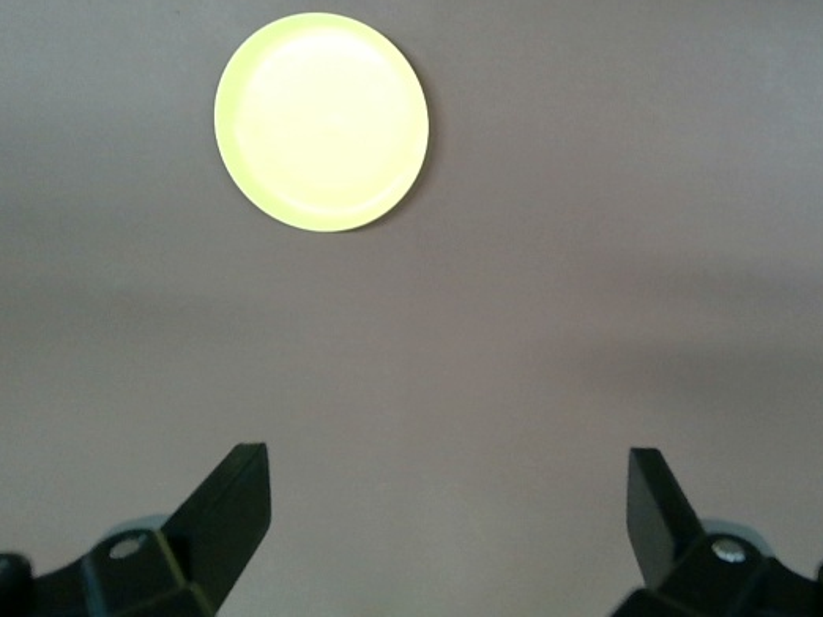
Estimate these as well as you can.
Estimate the distance from the camera to the yellow plate near <322, 115>. (Unit: inches) -> Roughly 21.1in from the viewpoint.
Grasp planning: width of the yellow plate near <322, 115>? (Unit: inches) -> My estimate is 7.3in.
